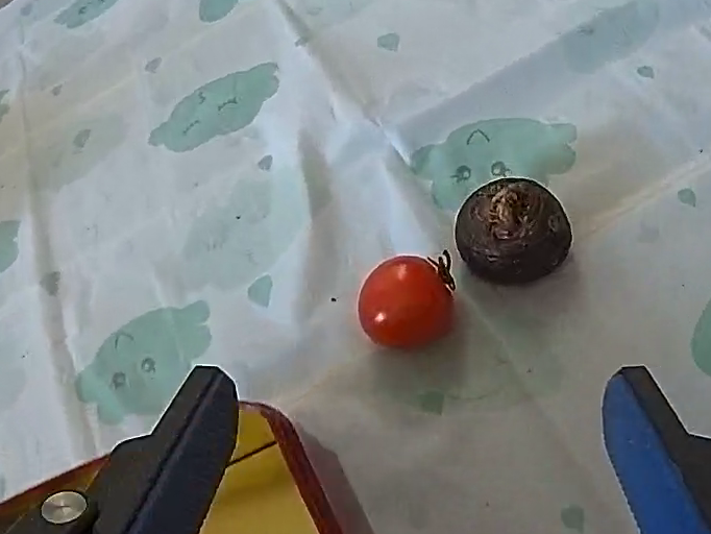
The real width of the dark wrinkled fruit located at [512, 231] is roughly 0.038 m.
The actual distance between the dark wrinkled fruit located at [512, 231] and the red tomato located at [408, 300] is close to 0.041 m.
